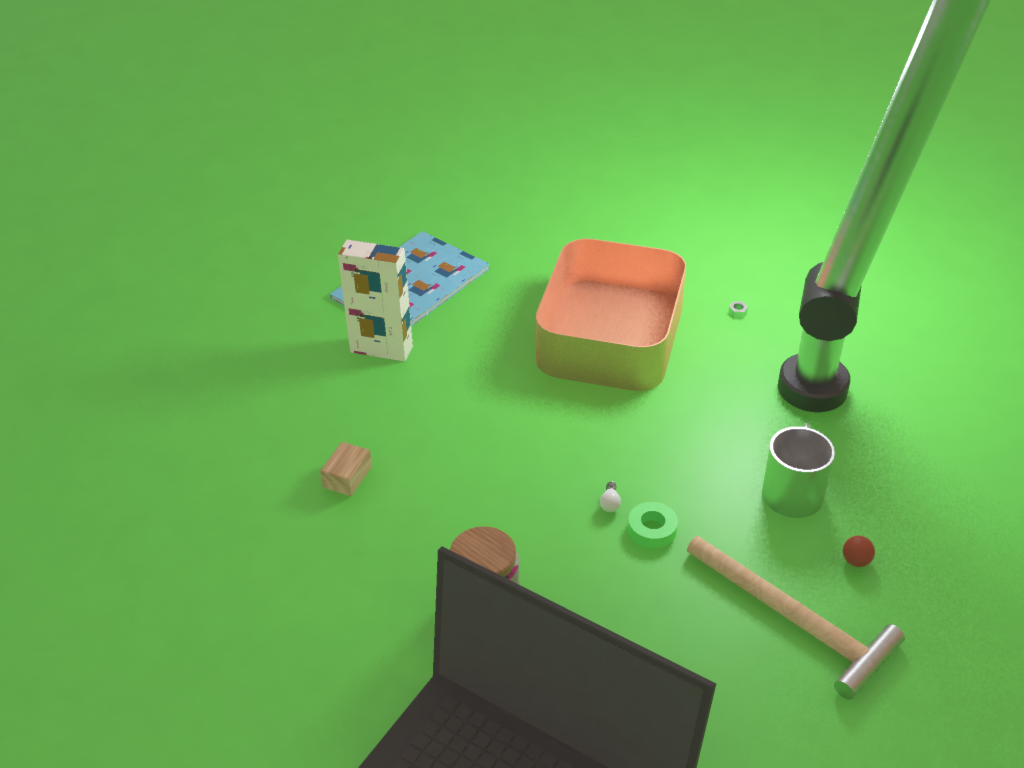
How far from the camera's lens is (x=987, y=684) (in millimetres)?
1450

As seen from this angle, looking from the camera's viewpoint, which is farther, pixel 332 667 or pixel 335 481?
pixel 335 481

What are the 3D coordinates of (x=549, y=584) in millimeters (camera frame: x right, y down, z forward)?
(47, 253, 1567)

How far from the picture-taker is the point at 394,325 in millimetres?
1842

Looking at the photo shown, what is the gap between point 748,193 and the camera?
2214 millimetres

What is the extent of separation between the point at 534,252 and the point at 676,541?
2.168 ft

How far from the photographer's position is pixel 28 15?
277.3 centimetres

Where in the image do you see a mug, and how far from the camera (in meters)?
[794,484], 1.604 meters

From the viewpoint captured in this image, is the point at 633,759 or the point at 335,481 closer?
the point at 633,759

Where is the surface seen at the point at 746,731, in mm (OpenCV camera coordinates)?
(265, 393, 1407)

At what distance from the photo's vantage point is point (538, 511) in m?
1.66

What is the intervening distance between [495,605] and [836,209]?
1.16m

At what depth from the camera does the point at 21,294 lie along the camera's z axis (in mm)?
2021

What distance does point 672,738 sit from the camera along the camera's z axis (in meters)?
1.27

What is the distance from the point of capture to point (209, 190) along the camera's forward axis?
224.1 centimetres

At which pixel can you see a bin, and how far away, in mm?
(610, 311), 1966 mm

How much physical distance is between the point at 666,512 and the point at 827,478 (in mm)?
213

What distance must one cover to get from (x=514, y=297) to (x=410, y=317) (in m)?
0.17

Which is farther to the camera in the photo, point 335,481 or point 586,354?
point 586,354
